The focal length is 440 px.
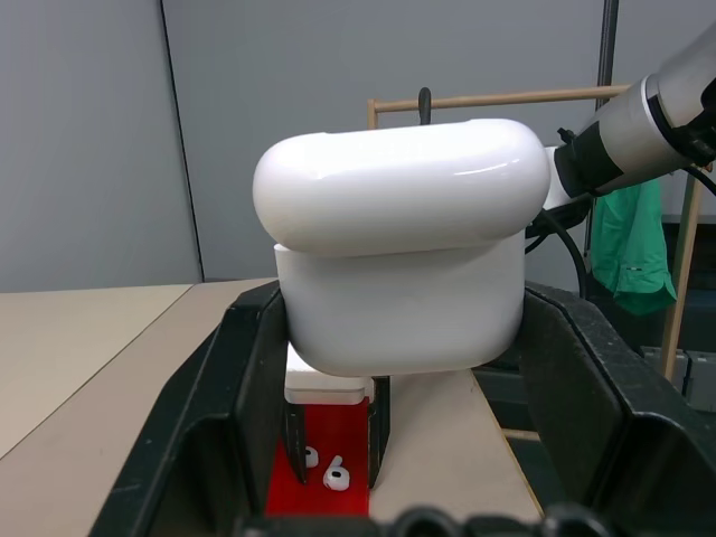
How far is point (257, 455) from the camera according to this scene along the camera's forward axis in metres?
0.07

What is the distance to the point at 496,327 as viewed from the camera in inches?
3.38

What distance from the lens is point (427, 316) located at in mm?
86

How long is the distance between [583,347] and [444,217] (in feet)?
0.10

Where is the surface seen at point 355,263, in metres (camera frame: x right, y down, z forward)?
(-0.001, -0.001, 0.084)

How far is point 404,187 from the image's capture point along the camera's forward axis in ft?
0.23

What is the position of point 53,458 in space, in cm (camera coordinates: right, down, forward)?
(-22.0, 13.6, 31.4)

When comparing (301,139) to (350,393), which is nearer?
(301,139)

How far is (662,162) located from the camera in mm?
291

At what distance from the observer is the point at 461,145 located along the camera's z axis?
71 mm

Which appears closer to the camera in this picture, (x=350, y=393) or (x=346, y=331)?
(x=346, y=331)

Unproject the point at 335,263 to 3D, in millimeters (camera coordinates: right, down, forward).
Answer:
(-4, -1, 84)

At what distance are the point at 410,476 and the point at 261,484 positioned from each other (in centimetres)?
22.7

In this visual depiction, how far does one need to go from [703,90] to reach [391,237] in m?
0.28

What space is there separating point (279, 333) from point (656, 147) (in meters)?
0.30

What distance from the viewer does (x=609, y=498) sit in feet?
0.21

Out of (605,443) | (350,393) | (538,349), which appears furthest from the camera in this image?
(350,393)

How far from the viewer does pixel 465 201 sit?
71 millimetres

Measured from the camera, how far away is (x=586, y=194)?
13.55 inches

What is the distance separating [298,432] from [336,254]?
21.9 cm

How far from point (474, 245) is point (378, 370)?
0.03 metres

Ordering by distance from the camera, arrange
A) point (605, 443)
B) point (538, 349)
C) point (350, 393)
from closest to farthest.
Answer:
point (605, 443), point (538, 349), point (350, 393)

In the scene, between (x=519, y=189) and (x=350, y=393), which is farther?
(x=350, y=393)
